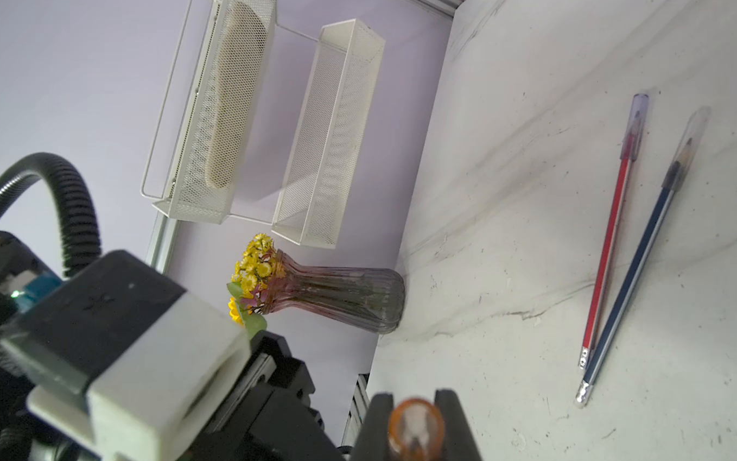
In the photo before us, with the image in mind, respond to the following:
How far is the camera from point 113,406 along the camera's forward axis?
9.2cm

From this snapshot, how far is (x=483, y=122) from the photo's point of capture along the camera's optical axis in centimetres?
47.7

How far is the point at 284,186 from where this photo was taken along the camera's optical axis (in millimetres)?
670

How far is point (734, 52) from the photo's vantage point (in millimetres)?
191

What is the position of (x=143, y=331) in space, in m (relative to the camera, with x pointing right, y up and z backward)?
(-0.056, -0.023, -0.101)

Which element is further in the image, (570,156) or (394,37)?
(394,37)

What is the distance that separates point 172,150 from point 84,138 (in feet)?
0.392

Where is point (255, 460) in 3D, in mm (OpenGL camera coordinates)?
(-44, -85, -159)

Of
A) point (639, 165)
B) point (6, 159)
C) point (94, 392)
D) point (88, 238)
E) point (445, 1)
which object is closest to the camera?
point (94, 392)

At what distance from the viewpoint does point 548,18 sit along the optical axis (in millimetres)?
379

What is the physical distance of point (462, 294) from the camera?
0.447 metres

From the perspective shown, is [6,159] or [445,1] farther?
[445,1]

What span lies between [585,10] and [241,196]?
0.569 meters

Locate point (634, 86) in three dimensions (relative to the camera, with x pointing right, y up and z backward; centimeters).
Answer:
(20.8, 10.5, -25.6)

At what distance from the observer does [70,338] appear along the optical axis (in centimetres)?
9.6

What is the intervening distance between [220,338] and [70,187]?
0.283ft

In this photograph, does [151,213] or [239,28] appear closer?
[239,28]

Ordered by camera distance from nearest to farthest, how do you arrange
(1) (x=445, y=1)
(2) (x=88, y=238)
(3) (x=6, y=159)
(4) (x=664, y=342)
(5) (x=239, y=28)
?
(2) (x=88, y=238)
(4) (x=664, y=342)
(5) (x=239, y=28)
(3) (x=6, y=159)
(1) (x=445, y=1)

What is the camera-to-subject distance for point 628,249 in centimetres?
24.0

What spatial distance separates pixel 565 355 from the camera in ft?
0.915

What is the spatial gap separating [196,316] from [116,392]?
0.072 feet

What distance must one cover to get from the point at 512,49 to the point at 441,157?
196 mm

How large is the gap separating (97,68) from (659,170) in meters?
0.746
